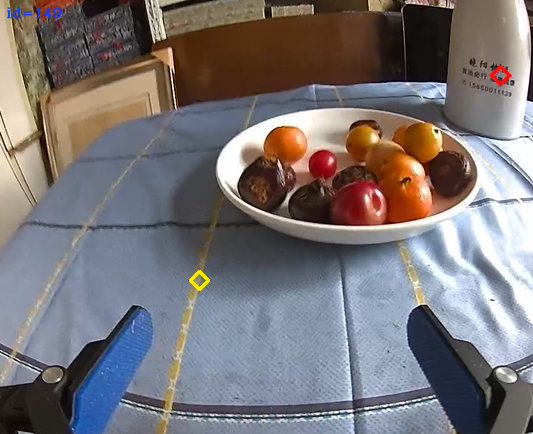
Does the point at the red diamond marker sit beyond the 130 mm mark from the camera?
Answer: Yes.
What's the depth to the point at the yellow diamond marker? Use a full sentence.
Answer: The camera is separated from the point at the yellow diamond marker by 231 mm.
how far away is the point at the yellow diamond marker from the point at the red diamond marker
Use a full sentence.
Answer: Going straight from the point at the red diamond marker to the point at the yellow diamond marker covers 450 mm.
